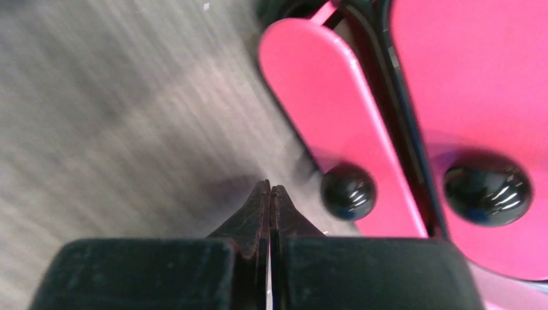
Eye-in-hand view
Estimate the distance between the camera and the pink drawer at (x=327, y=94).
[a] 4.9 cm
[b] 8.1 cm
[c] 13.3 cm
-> [c]
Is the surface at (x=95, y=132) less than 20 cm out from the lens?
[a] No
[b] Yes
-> [b]
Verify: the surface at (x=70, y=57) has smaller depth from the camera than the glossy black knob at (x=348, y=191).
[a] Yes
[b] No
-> [a]
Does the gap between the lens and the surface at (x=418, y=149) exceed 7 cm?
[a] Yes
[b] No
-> [a]
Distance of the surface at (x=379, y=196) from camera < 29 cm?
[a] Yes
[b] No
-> [a]
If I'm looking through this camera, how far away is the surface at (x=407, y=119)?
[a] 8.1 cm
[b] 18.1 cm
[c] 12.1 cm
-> [c]
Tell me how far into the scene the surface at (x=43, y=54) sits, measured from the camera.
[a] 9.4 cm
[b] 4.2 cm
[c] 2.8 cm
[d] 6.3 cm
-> [a]
